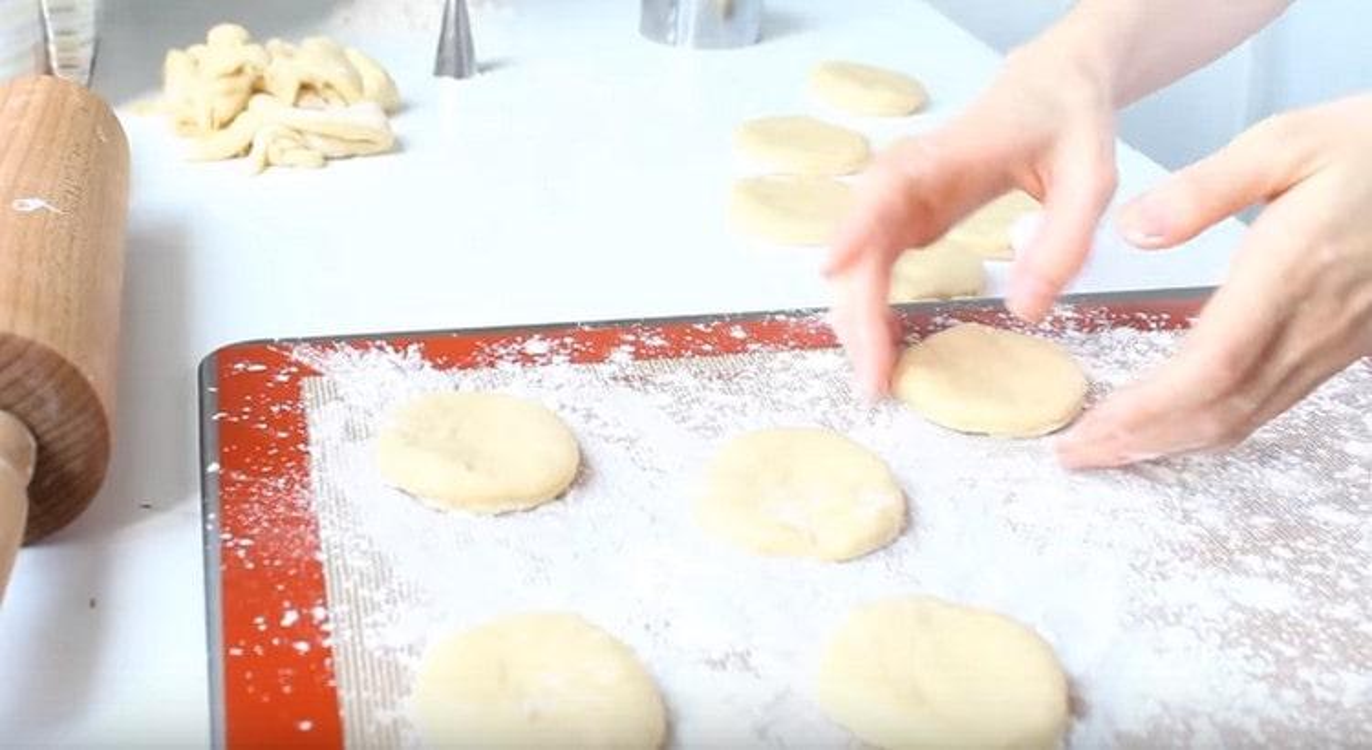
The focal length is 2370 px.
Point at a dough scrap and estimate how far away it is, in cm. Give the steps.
Location: (277, 99)
Edge pixels: (163, 88), (397, 107)
Apparent size = √((397 - 163)² + (107 - 88)²) = 235 px
Physical size ≈ 11.8 cm
Depth = focal length · physical size / apparent size = 2370 · 11.8 / 235 = 119.0 cm
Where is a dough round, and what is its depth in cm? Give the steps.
Location: (802, 496)
Edge pixels: (707, 485), (904, 505)
Apparent size = √((904 - 707)² + (505 - 485)²) = 198 px
Physical size ≈ 7.4 cm
Depth = focal length · physical size / apparent size = 2370 · 7.4 / 198 = 88.6 cm
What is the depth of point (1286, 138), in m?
0.84
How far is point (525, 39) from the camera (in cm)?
140.4
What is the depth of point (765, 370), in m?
0.97
